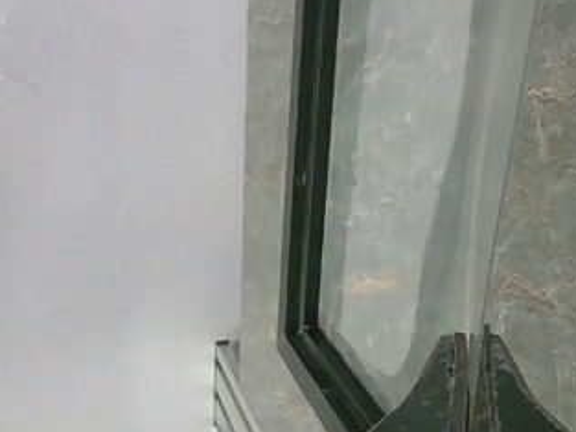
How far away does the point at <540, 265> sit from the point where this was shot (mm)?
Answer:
Roughly 210 millimetres.
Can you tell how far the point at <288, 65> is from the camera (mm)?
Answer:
Maybe 465 millimetres.
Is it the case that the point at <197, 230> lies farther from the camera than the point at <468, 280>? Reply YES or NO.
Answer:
YES
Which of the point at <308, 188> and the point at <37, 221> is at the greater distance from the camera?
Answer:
My answer is the point at <37, 221>.
